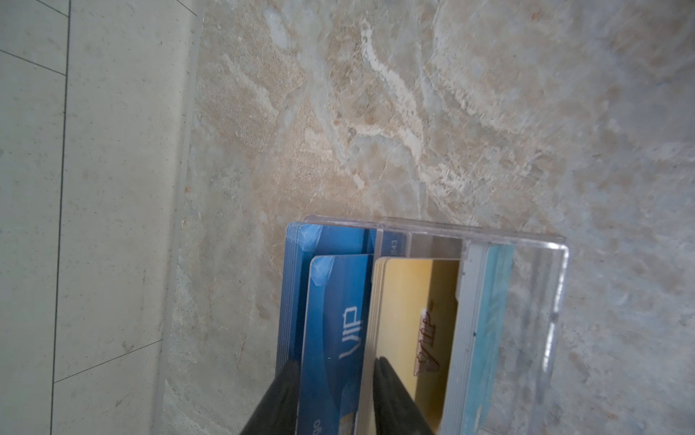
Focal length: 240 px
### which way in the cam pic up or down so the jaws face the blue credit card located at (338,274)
up

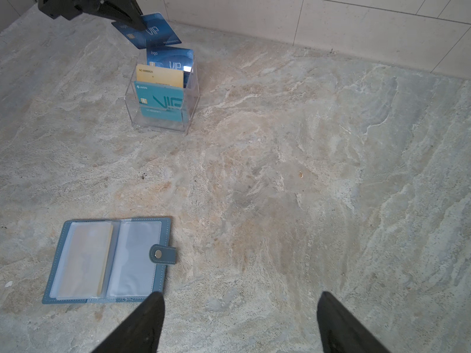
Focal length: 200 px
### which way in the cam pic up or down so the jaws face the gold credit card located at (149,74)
up

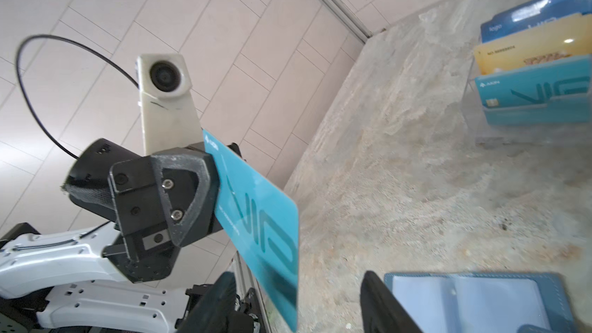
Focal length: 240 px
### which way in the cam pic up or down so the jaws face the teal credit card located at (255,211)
up

